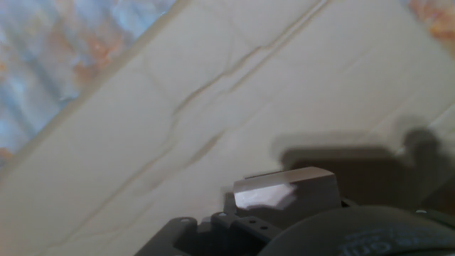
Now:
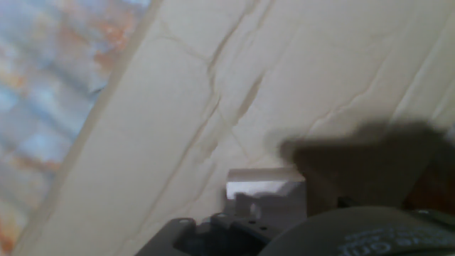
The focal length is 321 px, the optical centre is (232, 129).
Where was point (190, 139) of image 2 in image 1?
[138, 171]
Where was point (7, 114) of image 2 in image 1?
out of view
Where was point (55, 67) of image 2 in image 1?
[36, 64]
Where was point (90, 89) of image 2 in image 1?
[62, 95]
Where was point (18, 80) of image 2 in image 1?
out of view
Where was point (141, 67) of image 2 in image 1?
[113, 91]
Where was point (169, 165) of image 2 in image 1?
[110, 188]
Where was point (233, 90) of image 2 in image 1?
[191, 139]
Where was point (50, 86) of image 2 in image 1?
[26, 80]
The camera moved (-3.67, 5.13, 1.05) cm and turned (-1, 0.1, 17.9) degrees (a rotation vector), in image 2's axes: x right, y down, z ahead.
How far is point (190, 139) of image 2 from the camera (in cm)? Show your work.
In image 1: (138, 171)
Lens distortion: small
Corrected for the turn = (138, 171) rotated by (1, -0.1, -17.9) degrees = (154, 192)
Shift in y = 192 − 139 = 53 px
Pixels from centre = 192 − 129 = 63 px
Depth = (focal length × move down − pixels from centre × move ahead) / shift = (321 × 5.13 − 63 × 1.05) / 53 = (1646.73 − 66.15) / 53 = 1580.58 / 53 = 29.8 cm
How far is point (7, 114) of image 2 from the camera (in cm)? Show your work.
In image 1: out of view, so can't triangulate
Estimated depth ≈ 30.8 cm
